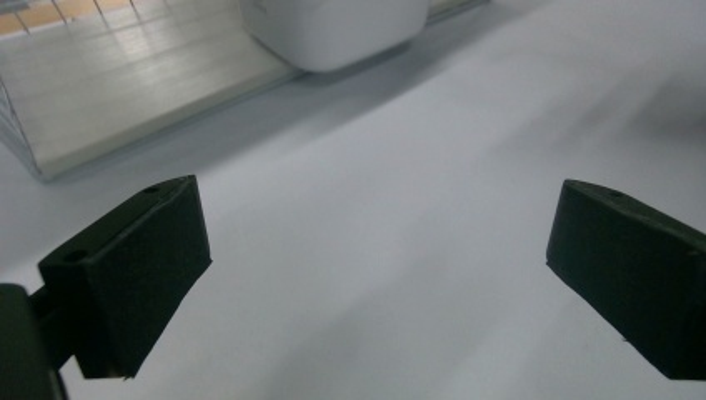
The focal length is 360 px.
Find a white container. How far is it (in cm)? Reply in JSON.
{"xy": [325, 34], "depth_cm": 21.4}
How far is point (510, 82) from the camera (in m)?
0.269
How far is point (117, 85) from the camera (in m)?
0.228
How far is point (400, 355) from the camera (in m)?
0.145
